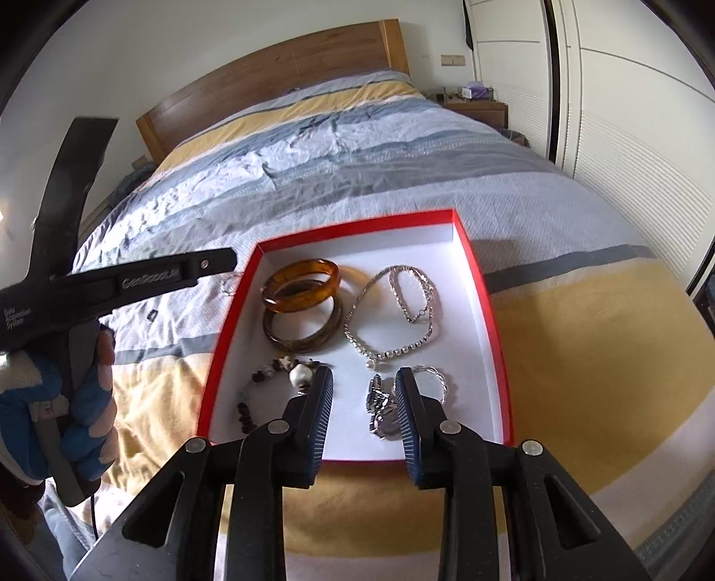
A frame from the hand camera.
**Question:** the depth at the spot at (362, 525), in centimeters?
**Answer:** That's 12.5 centimeters.

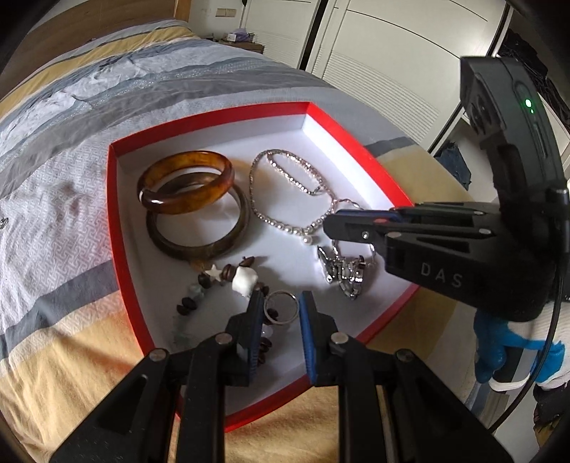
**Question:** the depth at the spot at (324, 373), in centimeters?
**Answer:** That's 6.4 centimeters.

